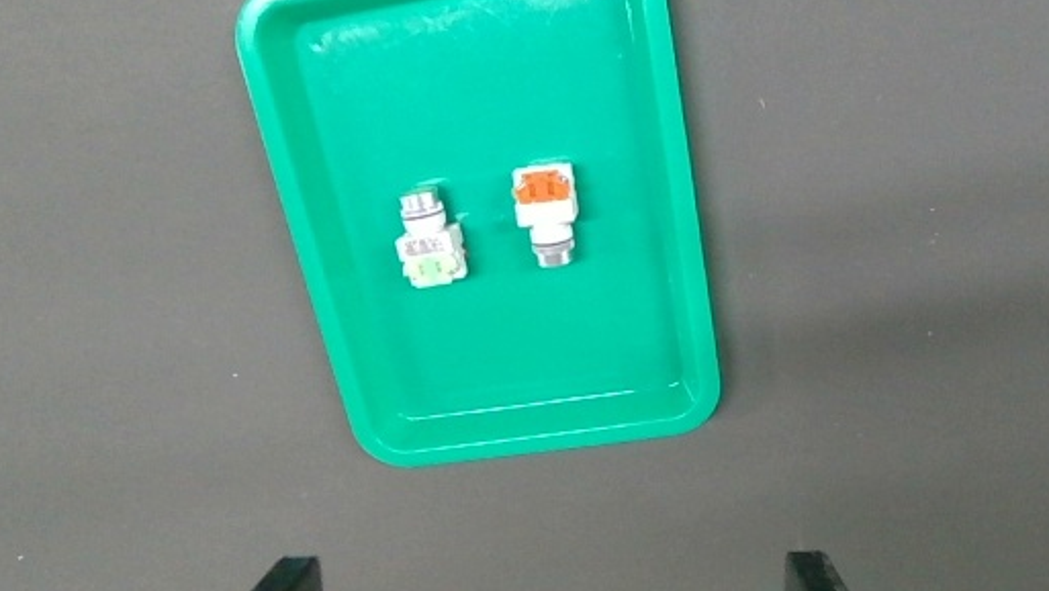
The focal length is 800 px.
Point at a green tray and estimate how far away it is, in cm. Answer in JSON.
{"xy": [448, 68], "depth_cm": 50.5}
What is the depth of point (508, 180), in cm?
52.7
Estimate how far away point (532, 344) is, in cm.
56.5
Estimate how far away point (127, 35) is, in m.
0.513
